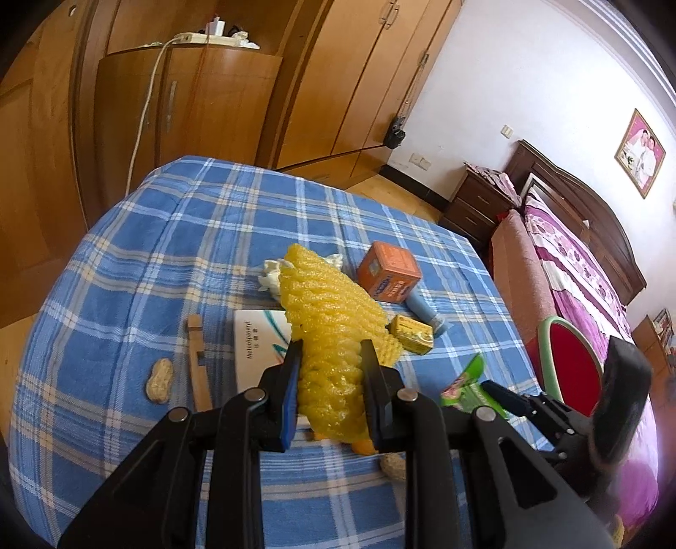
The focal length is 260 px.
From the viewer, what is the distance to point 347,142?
1192 mm

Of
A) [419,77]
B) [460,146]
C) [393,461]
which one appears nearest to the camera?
[393,461]

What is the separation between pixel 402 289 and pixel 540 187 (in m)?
2.107

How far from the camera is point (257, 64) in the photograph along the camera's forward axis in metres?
0.523

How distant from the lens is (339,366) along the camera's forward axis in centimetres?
9.5

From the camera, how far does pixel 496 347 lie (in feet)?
0.931

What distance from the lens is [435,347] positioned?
0.821ft

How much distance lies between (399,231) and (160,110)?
0.683 m

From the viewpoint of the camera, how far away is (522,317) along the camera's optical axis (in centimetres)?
80.5

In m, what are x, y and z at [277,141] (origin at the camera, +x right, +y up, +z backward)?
(-0.188, 0.457, -0.759)

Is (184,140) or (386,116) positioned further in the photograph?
(386,116)

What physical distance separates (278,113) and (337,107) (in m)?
0.328

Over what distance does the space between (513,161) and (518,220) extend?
610 mm

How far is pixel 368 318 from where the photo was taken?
0.124 meters

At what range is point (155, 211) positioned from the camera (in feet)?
0.775

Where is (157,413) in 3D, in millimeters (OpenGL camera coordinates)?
(-115, -87, -123)
